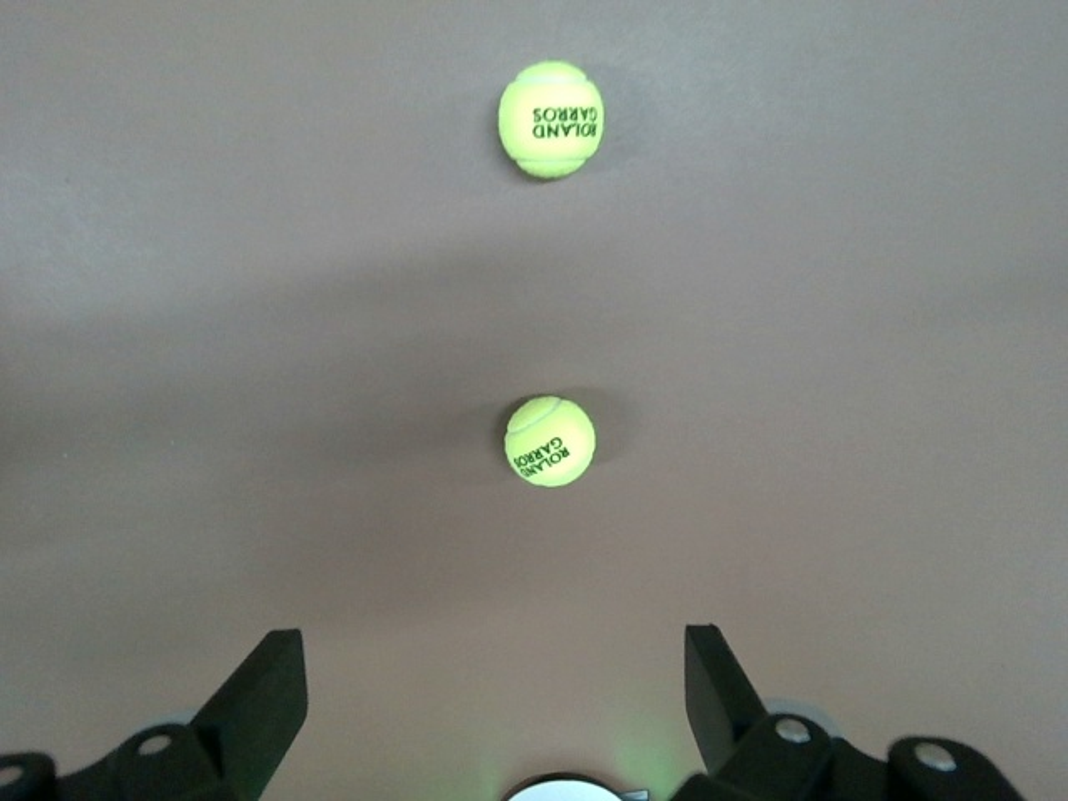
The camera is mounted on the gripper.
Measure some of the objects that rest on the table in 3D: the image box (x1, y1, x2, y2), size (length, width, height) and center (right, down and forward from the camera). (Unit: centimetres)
1. yellow tennis ball: [504, 395, 596, 487]; [6.2, 6.1, 6.1]; [1.1, 2.3, 48.8] cm

